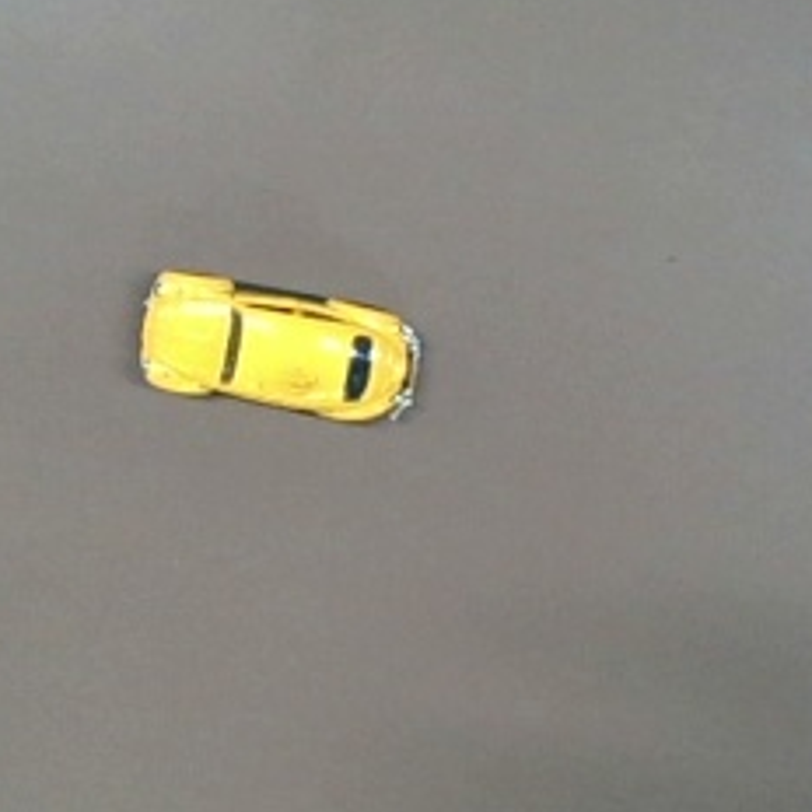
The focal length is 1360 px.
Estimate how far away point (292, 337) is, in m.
0.516
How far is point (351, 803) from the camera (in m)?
0.584
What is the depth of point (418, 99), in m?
0.538
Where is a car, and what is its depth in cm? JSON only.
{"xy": [274, 348], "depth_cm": 51.6}
